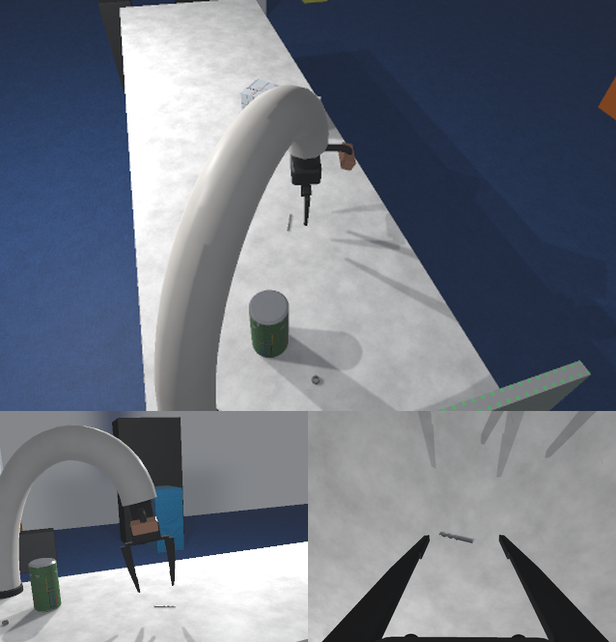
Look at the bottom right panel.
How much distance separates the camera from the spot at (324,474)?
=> Around 23 cm
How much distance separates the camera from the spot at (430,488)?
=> Around 22 cm
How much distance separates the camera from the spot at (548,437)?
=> Around 18 cm
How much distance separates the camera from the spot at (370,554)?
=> Around 27 cm
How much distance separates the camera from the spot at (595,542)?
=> Around 21 cm
